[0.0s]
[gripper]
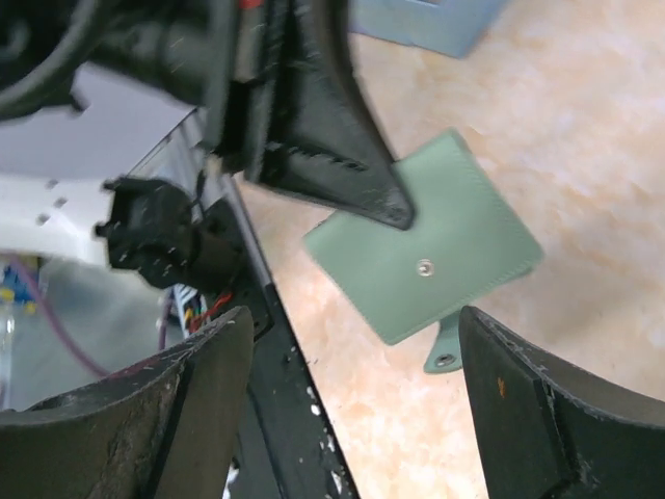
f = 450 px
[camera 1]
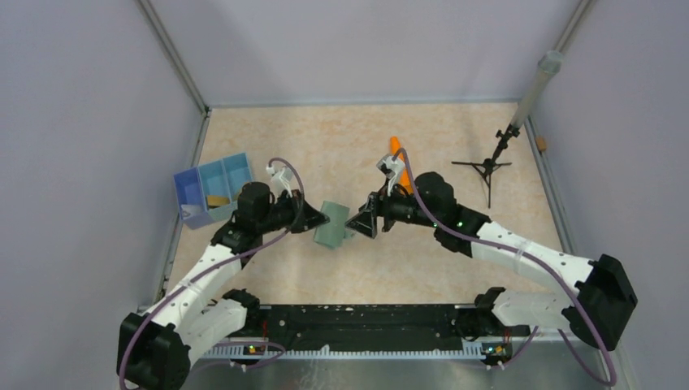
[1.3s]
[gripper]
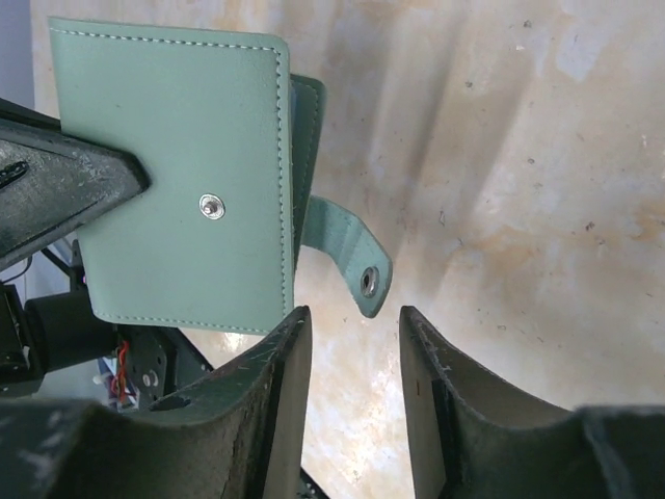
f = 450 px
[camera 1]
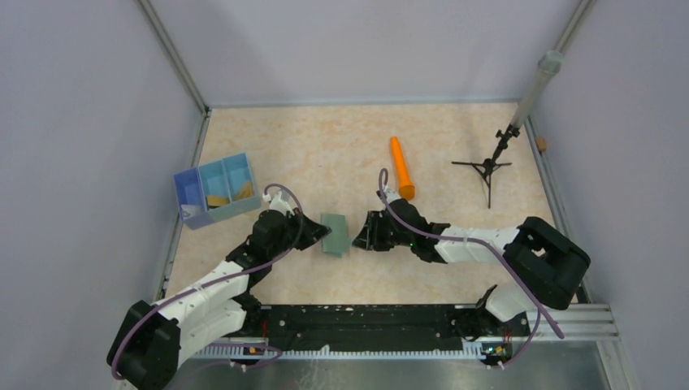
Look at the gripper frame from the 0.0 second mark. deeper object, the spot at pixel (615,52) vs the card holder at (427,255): the spot at pixel (615,52)
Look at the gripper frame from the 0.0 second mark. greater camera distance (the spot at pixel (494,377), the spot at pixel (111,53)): the spot at pixel (111,53)
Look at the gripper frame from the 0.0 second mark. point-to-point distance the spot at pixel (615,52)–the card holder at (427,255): 28cm
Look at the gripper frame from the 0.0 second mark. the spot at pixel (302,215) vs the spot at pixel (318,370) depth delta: 8cm
